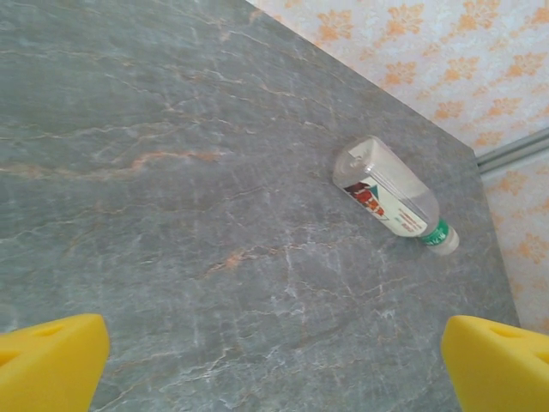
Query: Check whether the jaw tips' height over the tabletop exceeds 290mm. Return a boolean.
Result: false
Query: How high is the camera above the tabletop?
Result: 257mm
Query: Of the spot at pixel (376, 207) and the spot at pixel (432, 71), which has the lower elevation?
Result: the spot at pixel (376, 207)
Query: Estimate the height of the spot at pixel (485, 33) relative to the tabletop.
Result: 151mm
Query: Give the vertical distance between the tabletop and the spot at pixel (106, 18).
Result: 0mm
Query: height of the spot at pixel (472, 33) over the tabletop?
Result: 141mm
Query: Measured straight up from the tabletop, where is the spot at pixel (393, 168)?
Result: 66mm
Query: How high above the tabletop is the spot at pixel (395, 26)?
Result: 84mm
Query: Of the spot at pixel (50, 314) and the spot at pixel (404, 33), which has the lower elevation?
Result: the spot at pixel (50, 314)
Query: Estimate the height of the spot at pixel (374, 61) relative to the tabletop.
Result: 28mm
